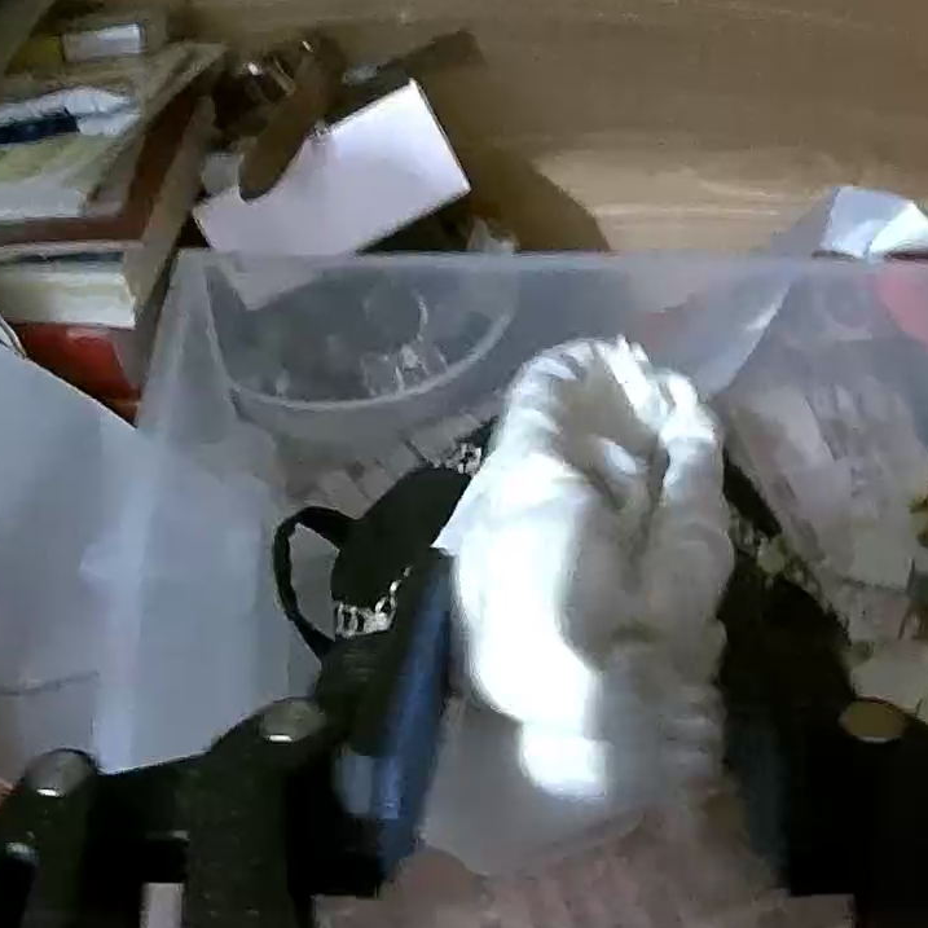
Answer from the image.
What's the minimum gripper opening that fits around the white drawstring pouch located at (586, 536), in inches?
Approx. 1.4in.
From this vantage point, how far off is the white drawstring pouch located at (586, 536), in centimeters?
Approx. 10.6cm.
